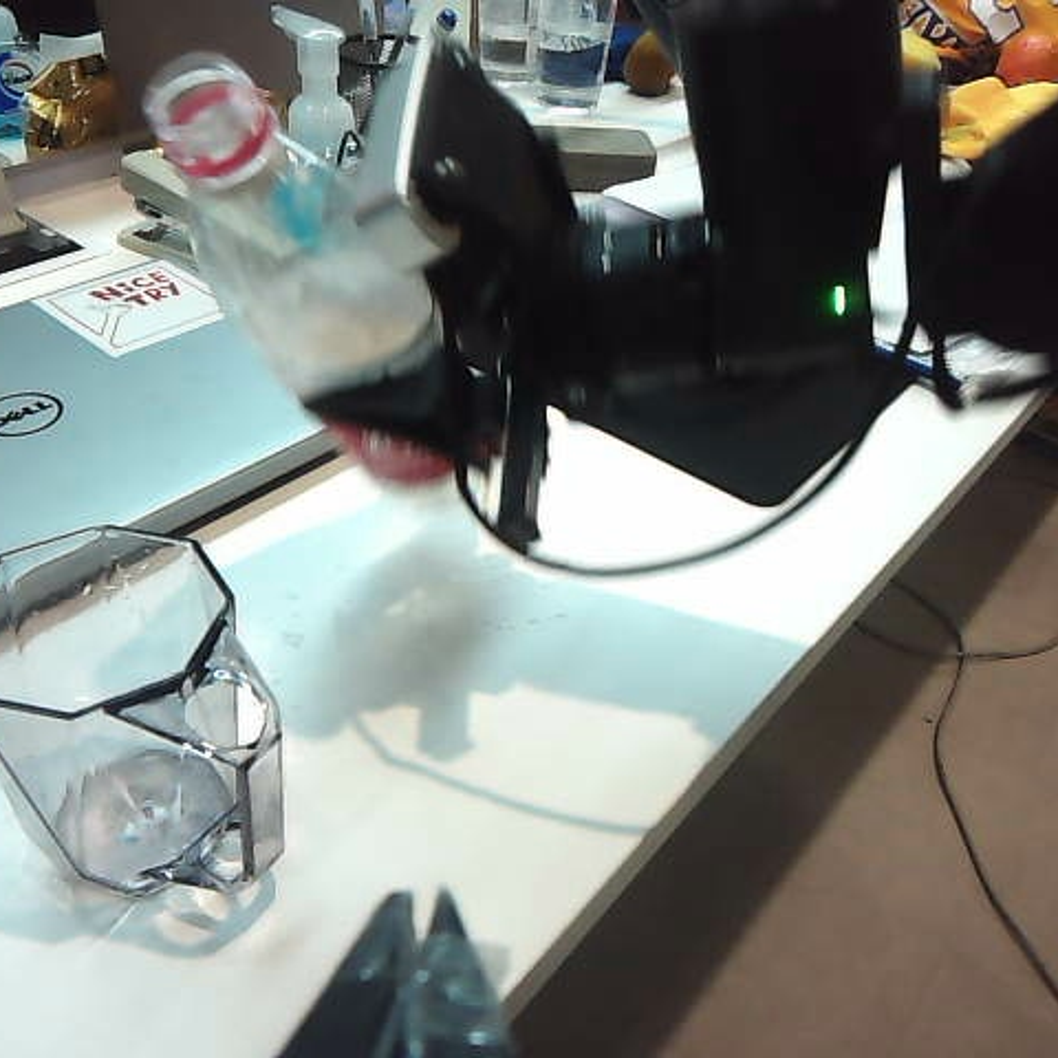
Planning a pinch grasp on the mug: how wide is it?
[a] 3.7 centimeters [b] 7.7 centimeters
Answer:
[b] 7.7 centimeters
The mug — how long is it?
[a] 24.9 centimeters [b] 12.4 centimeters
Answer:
[b] 12.4 centimeters
